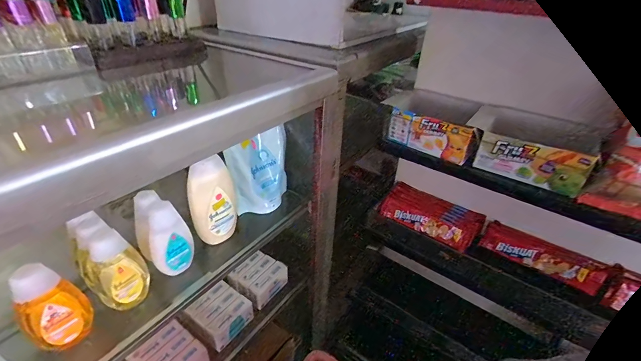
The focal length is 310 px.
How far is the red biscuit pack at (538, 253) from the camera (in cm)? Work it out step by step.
Opposite edges: (482, 233), (604, 281)
True span: about 25.9 cm
Apparent span = sqrt((604 - 482)^2 + (281 - 233)^2) = 131 px
Distance = focal length * true span / apparent span = 310 * 25.9 / 131 = 61.3 cm
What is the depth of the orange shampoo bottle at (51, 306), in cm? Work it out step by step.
Opposite edges: (13, 272), (81, 340)
True span: about 10.5 cm
Apparent span = sqrt((81 - 13)^2 + (340 - 272)^2) = 96 px
Distance = focal length * true span / apparent span = 310 * 10.5 / 96 = 33.9 cm
